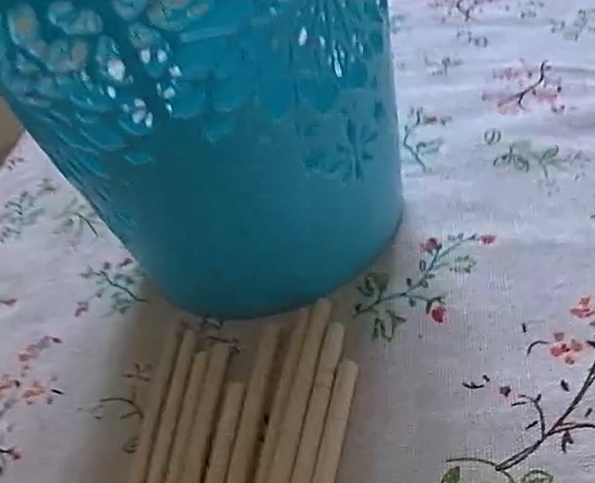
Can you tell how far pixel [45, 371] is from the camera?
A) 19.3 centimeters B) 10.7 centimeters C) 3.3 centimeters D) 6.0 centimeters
A
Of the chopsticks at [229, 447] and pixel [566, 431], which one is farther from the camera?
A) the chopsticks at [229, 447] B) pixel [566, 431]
A
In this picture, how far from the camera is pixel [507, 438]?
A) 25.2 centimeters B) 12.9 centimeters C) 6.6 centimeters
B
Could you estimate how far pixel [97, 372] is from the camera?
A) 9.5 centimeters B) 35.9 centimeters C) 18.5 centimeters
C
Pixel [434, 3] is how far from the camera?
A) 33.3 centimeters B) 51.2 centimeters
A
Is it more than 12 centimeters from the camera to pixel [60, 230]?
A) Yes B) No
A
